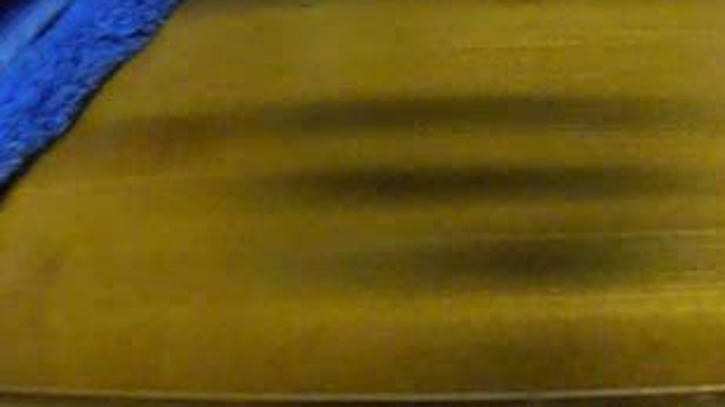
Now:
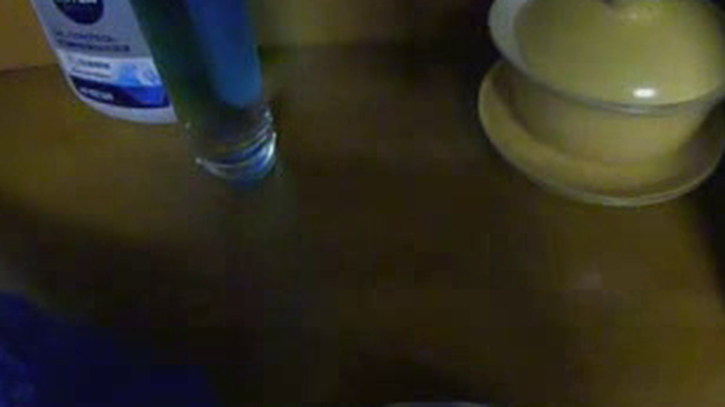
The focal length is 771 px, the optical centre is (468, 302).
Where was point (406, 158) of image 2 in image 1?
out of view
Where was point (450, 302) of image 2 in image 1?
out of view
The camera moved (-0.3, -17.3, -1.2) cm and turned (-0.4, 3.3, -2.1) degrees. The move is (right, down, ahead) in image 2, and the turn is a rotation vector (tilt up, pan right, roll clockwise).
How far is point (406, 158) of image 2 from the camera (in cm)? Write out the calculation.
In image 1: out of view, so can't triangulate
Depth by eye ≈ 28.0 cm
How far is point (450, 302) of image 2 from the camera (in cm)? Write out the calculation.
In image 1: out of view, so can't triangulate
Depth by eye ≈ 24.7 cm
